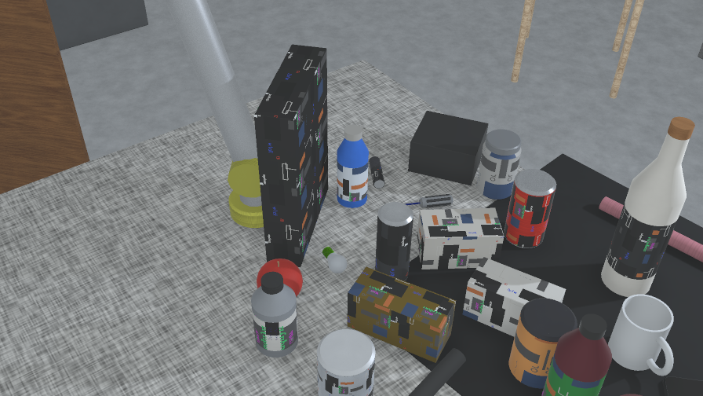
Question: In this picture, how far from the camera is the box at x=293, y=152?
[1] 58.3 cm [2] 185.9 cm [3] 104.1 cm
Answer: 3

Question: In terms of distance to the camera, which is greater: the point at x=539, y=363 or the bulb at x=335, y=260?
[1] the bulb at x=335, y=260 [2] the point at x=539, y=363
Answer: 1

Question: What's the camera's distance to the point at x=457, y=146?
[1] 133.0 cm [2] 275.1 cm
Answer: 1

Question: Estimate the camera's range to the point at x=508, y=241.
[1] 75.8 cm [2] 124.1 cm
Answer: 2

Question: Distance of the bulb at x=335, y=260 relative to the bottle at x=649, y=216?
[1] 208.6 cm [2] 98.8 cm [3] 46.8 cm
Answer: 3

Question: If I drew a straight line from the box at x=293, y=152 to the point at x=508, y=241, how long would it be?
[1] 9.8 cm [2] 20.3 cm [3] 42.2 cm [4] 87.7 cm
Answer: 3

